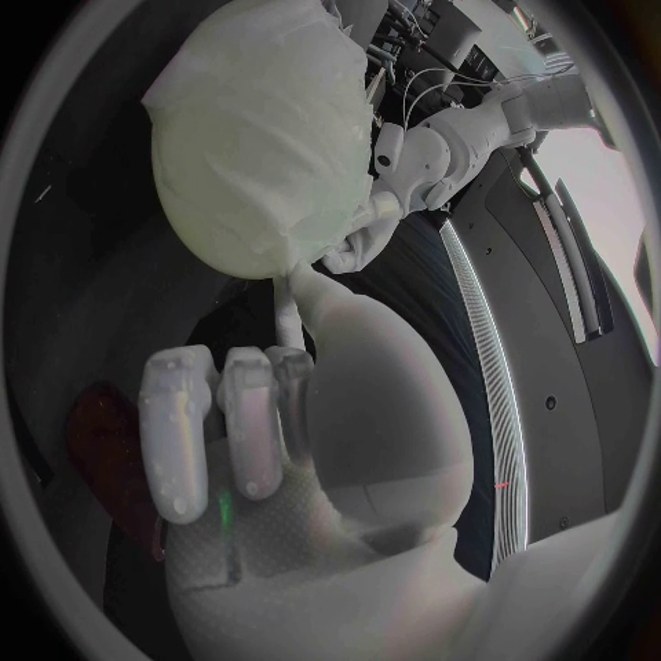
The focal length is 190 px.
Roughly how far is point <413, 256> from point <449, 278> in the actual scene? (Unit: m) No need to be exact. Return JSON.
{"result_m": 0.6}
What's the camera's distance to point <486, 289>? (Unit: m) No need to be exact. Return JSON.
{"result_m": 1.3}
how far is it point <455, 322> to point <479, 387>
(Unit: m) No need to be exact. Return JSON.
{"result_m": 0.5}
In this picture, how far from the camera is point <455, 322>? (Unit: m) No need to be exact. Return JSON.
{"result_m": 1.3}
Find the depth of point <449, 278>. (Unit: m) No need to be exact. Return JSON.
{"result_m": 1.6}
Quick one: depth of point <470, 394>? (Unit: m) No need to be exact. Return JSON.
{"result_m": 1.0}
depth from camera for point <241, 317>
(Unit: m) No need to be exact. Return JSON.
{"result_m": 0.6}
